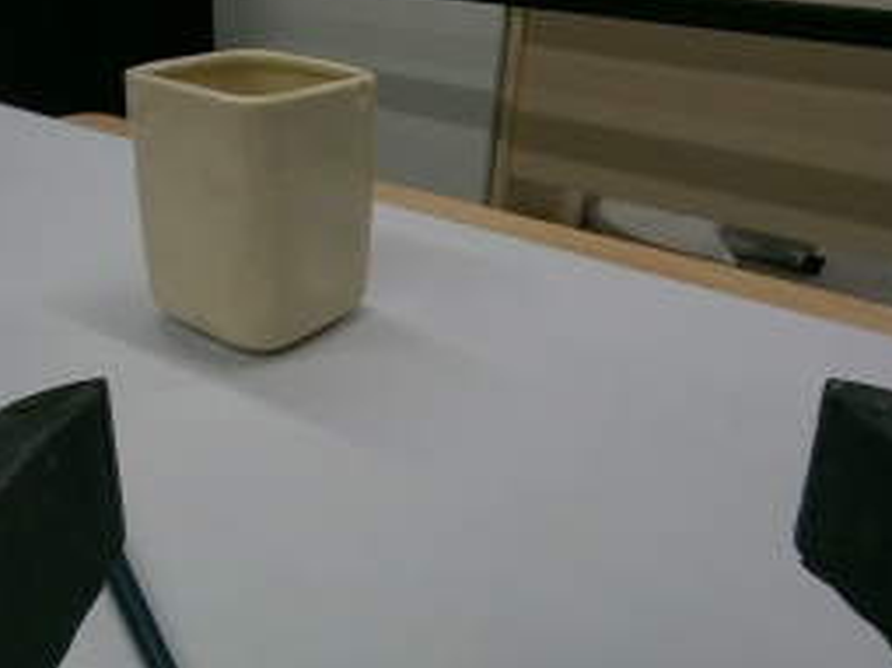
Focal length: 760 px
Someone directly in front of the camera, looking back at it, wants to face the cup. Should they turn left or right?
Right
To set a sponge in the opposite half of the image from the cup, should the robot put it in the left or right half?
Right
